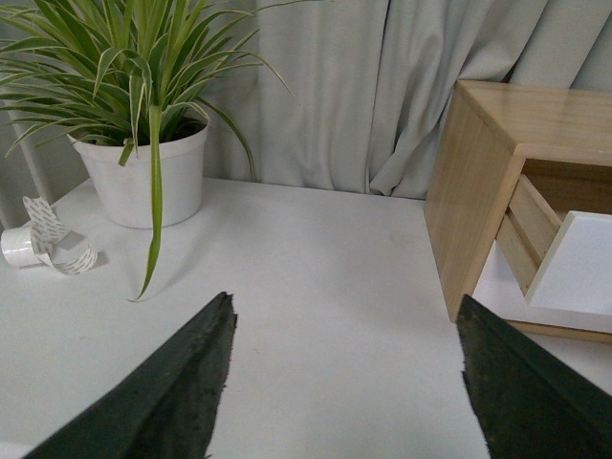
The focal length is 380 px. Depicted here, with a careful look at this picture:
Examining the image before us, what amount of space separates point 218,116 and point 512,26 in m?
0.44

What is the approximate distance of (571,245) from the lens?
245 mm

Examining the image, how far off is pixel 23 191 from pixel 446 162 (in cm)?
67.1

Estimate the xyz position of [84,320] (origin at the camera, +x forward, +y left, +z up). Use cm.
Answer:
(39.5, 23.1, -9.0)

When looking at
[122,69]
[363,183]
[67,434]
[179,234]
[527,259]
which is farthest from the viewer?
[363,183]

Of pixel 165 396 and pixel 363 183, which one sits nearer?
pixel 165 396

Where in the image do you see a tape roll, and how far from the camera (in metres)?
(24, 244), 0.438 metres

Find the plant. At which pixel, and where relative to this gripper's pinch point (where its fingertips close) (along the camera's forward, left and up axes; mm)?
(156, 182), offset (294, 164, 76)

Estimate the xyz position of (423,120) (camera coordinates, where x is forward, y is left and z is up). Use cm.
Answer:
(55.9, -17.3, 16.8)

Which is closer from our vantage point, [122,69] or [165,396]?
[165,396]

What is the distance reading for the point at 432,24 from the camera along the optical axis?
1.579 feet

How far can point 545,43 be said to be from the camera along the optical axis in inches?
19.17

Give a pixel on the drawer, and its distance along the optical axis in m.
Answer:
(583, 269), 0.253 m

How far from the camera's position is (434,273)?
0.51 metres

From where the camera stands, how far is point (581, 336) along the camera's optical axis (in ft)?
1.33

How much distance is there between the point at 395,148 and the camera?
1.976 feet

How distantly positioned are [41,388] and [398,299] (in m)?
0.37

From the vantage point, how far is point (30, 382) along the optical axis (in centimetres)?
33.6

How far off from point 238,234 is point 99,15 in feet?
1.01

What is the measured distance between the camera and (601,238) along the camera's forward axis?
23.8cm
